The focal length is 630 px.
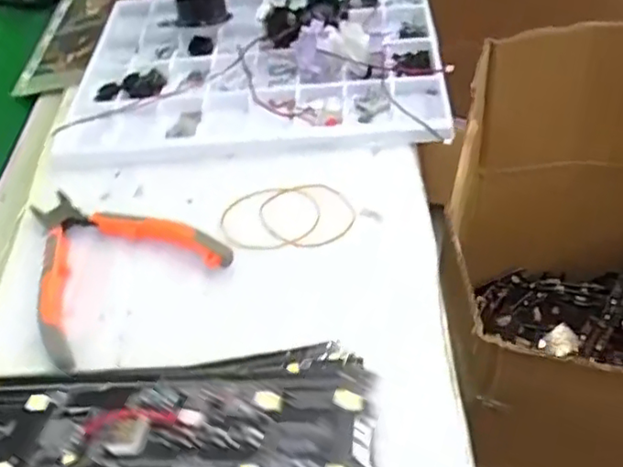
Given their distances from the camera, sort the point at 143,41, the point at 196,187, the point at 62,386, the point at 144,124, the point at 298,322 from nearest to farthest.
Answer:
the point at 62,386 → the point at 298,322 → the point at 196,187 → the point at 144,124 → the point at 143,41

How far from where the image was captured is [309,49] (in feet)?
1.770

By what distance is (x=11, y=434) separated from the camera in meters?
0.198

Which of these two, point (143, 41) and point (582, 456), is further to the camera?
point (143, 41)

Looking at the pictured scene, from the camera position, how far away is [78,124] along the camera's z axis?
53.0 centimetres

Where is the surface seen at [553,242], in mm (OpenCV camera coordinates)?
(405, 15, 1053)

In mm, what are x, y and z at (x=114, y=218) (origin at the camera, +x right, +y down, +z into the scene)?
(-139, -11, 445)

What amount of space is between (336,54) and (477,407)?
12.56 inches

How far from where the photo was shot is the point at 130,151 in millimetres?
510

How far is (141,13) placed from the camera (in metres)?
0.663

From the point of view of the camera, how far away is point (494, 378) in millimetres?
482

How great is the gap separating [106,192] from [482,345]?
304 millimetres

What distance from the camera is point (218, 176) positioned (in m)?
0.484

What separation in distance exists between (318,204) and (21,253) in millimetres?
210

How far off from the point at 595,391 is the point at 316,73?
32.8 cm

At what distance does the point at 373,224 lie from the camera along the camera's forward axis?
0.434m

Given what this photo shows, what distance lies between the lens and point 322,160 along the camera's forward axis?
0.486 metres

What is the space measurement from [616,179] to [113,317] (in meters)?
0.774

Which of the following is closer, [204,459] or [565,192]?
[204,459]

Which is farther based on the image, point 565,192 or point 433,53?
point 565,192

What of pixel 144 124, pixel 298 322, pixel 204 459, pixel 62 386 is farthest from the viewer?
pixel 144 124

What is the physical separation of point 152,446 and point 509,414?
395 mm

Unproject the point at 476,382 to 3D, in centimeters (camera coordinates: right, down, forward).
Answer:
(13.2, 11.9, 50.5)
